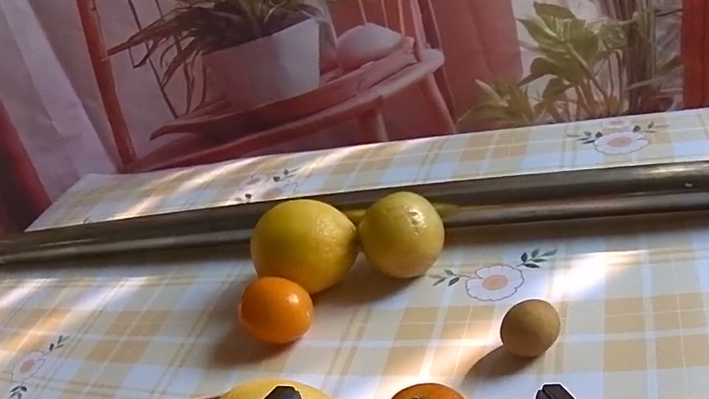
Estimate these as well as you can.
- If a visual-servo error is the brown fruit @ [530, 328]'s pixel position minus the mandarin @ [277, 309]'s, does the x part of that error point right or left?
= right
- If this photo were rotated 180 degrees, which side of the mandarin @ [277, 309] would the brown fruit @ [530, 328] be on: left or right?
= left
